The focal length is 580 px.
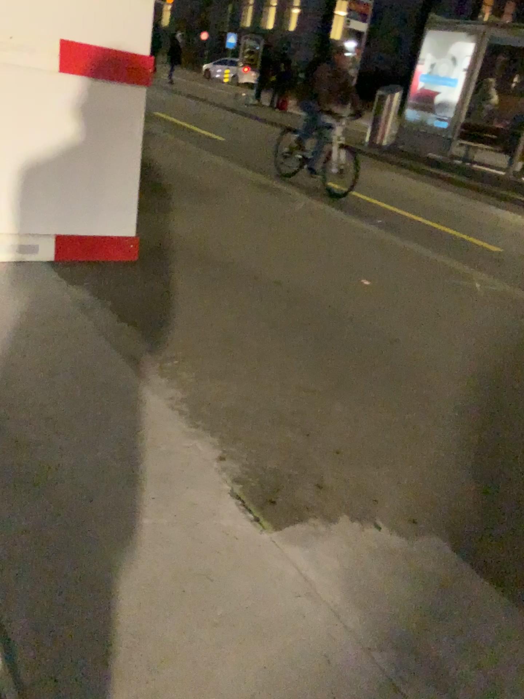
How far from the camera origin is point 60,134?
295cm

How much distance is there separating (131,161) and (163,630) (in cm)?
261

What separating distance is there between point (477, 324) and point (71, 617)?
3.11 metres

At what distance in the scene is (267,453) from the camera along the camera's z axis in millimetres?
1947

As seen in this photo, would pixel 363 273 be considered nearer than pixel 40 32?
No

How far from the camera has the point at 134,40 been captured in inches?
116

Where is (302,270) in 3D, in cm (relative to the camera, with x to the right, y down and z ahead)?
(29, -50, 400)

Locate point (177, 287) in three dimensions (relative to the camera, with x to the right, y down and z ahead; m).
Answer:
(-0.47, -0.31, 3.24)

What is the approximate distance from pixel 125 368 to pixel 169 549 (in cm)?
95

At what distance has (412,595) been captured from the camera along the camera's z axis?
4.92ft

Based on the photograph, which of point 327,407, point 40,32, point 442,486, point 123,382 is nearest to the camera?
point 442,486

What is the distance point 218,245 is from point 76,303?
5.05 feet

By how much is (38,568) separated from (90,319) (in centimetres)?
146

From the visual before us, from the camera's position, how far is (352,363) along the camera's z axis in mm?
2773

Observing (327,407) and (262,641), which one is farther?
(327,407)

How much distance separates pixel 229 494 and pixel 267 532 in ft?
0.58

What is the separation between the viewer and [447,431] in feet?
7.69

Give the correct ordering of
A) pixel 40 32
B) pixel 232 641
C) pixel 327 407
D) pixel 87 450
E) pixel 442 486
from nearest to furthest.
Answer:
1. pixel 232 641
2. pixel 87 450
3. pixel 442 486
4. pixel 327 407
5. pixel 40 32

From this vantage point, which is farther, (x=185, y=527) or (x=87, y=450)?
(x=87, y=450)

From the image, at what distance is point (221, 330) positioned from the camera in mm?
2803

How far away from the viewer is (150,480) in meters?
1.70

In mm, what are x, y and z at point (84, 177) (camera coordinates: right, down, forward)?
(-958, -892, 3131)

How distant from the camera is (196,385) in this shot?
2270mm
